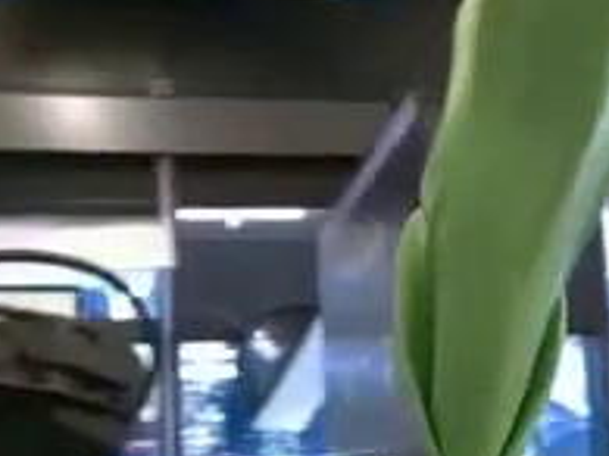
| farther-by the spot at pixel (292, 317) vs the spot at pixel (76, 370) (metres) | 2.9 |
| the spot at pixel (135, 92) z-depth (metres) | 3.4 |
| closer one (the spot at pixel (117, 376), the spot at pixel (198, 163)) | spot at pixel (117, 376) |
| the spot at pixel (138, 226) z-depth (metres) | 3.3 |
| camera range to the spot at pixel (48, 335) (metres) | 0.5 |
